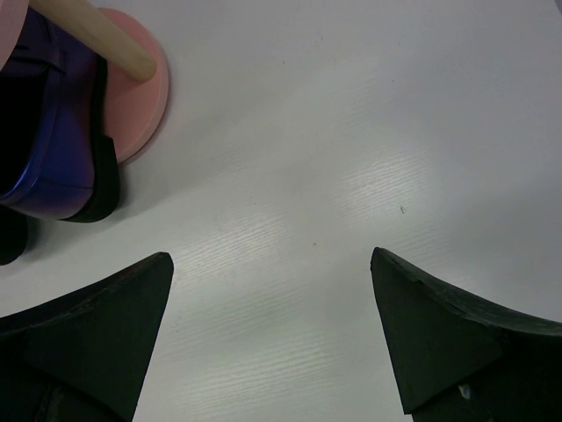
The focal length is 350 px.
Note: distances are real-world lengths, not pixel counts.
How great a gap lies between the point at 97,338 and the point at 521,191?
353 mm

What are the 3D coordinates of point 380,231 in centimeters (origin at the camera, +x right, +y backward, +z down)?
(9.5, -33.7, 1.8)

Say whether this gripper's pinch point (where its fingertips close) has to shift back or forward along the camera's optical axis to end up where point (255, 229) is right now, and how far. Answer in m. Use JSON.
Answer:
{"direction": "forward", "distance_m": 0.214}

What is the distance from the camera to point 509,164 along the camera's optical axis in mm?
318

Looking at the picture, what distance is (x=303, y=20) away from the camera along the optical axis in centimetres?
36.8

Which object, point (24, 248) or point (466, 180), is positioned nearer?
point (466, 180)

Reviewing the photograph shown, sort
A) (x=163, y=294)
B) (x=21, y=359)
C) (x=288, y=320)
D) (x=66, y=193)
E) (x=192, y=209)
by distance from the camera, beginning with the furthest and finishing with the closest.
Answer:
1. (x=192, y=209)
2. (x=288, y=320)
3. (x=66, y=193)
4. (x=163, y=294)
5. (x=21, y=359)

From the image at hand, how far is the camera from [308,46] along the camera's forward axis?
36.5cm

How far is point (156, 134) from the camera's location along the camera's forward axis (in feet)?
1.290

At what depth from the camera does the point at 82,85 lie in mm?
347

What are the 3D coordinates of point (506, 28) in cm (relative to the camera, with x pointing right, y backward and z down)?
(21.3, -32.7, -17.6)

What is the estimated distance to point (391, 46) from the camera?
34.8cm

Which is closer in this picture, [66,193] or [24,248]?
[66,193]

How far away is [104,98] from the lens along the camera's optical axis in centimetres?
37.7

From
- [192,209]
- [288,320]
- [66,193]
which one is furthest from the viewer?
[192,209]

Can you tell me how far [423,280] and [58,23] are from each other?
313mm

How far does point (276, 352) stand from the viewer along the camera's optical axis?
0.349 meters

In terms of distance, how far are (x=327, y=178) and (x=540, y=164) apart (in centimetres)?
19.5

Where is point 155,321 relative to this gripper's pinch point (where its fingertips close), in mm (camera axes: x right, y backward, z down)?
(-44, 17, 22)

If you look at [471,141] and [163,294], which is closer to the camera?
[163,294]

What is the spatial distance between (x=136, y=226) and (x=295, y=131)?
0.676ft

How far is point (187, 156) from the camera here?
1.260ft

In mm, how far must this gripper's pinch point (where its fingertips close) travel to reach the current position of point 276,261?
209

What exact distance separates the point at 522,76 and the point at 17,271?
591 mm

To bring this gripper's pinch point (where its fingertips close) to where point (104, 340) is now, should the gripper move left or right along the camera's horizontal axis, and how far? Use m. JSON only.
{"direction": "left", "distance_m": 0.043}

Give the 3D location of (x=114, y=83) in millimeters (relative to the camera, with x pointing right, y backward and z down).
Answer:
(-184, -376, -141)

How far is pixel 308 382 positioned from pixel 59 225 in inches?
13.28
